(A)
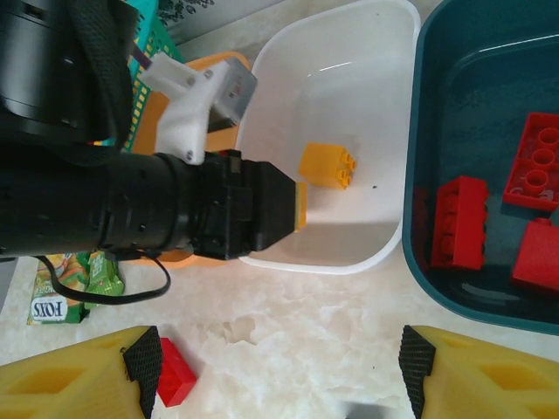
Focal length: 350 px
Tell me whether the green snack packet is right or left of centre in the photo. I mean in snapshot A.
left
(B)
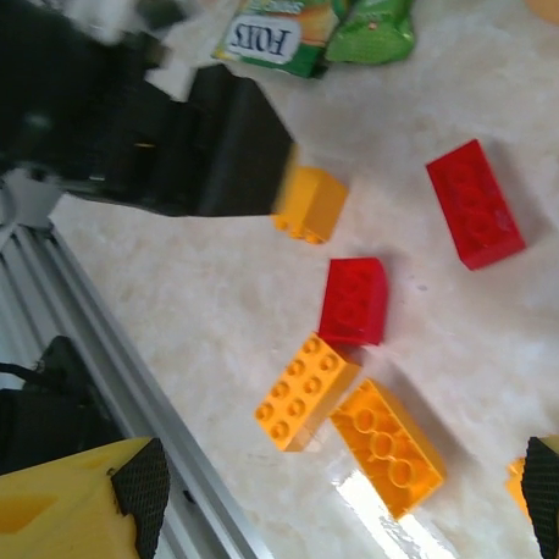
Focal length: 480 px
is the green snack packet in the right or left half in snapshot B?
right
